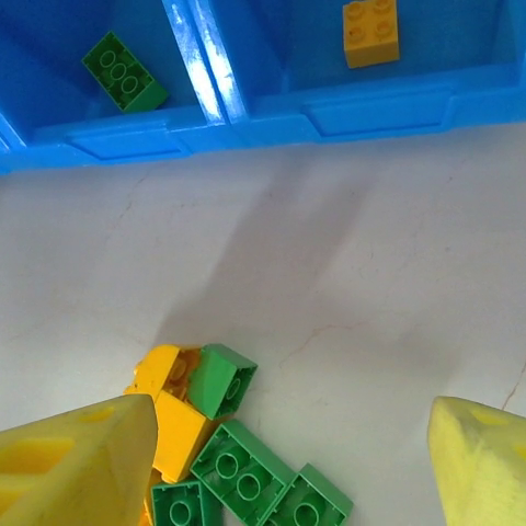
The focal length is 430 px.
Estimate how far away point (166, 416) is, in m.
0.24
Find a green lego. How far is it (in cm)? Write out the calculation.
Pixel: (126, 72)
Edges: (107, 93), (141, 63)
Size in the image = √((141 - 107)² + (93 - 63)²) = 45 px
Actual size ≈ 3.2 cm
Distance = focal length × actual size / size in the image = 430 × 3.2 / 45 = 30.6 cm
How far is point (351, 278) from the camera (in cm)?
25.2
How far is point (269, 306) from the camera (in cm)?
26.4
